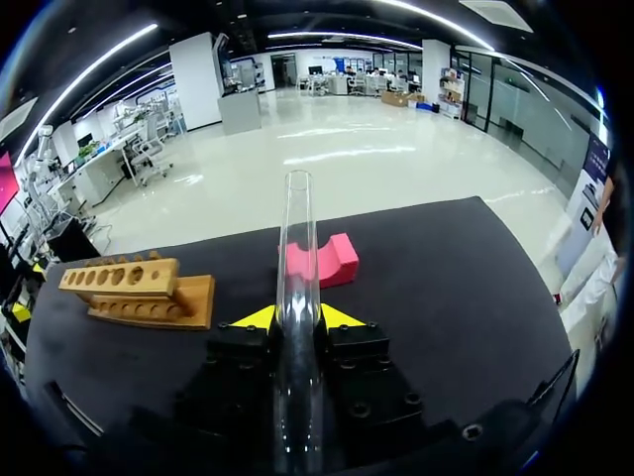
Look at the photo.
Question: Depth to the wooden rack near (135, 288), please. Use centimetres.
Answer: 13.6cm

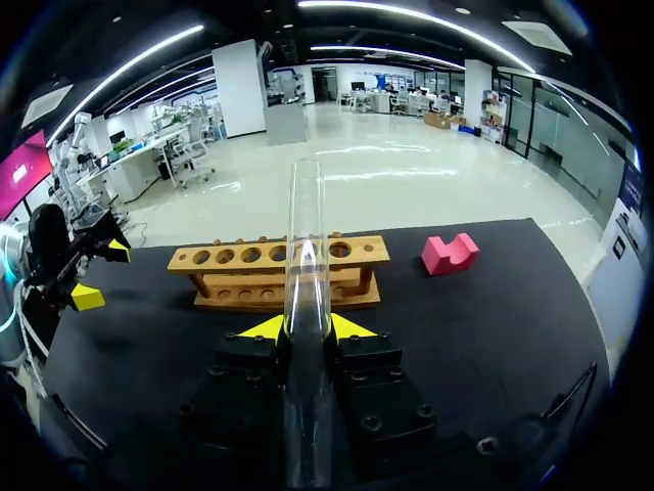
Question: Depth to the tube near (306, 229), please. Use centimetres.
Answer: 11.8cm

